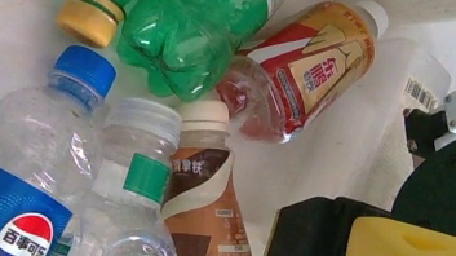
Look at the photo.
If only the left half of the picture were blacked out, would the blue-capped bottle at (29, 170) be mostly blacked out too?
yes
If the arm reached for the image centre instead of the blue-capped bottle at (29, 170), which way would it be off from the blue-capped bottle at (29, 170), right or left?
right
